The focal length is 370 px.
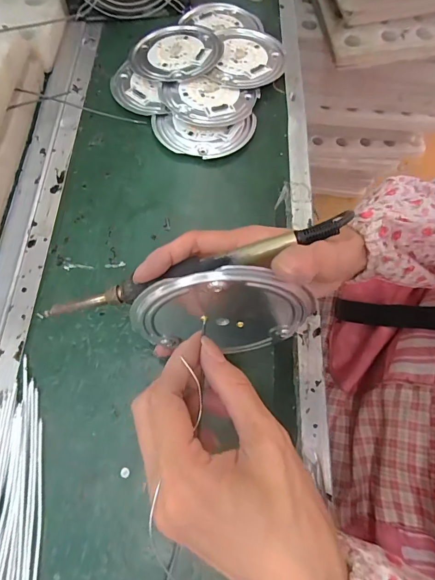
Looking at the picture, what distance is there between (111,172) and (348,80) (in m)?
0.660

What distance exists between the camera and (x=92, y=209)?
330 millimetres

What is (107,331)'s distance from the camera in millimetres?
301

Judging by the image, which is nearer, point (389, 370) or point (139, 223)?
point (139, 223)

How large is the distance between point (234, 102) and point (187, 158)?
3.18 inches

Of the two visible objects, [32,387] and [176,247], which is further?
[32,387]

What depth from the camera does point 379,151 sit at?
37.89 inches

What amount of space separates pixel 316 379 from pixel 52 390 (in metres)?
0.202

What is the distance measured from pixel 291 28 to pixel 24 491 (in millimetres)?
520

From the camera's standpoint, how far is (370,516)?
39.7cm

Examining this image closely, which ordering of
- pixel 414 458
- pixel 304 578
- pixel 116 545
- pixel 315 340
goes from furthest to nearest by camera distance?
pixel 414 458 > pixel 315 340 > pixel 116 545 > pixel 304 578

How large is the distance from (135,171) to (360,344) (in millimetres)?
300

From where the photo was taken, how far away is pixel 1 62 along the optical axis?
283mm

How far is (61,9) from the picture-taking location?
1.213 ft

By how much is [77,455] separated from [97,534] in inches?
1.89

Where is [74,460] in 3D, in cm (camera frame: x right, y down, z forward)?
(-10.3, 11.6, 27.5)

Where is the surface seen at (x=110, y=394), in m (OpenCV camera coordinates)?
(-0.083, 0.075, 0.290)

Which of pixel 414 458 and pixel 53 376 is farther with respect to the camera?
pixel 414 458

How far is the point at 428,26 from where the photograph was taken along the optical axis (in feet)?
2.010

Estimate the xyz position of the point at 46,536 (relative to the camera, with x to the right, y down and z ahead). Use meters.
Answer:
(-0.115, 0.158, 0.264)

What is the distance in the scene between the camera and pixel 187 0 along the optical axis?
0.396 metres

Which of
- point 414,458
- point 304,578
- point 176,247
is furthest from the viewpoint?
point 414,458

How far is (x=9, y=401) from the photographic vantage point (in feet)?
0.906
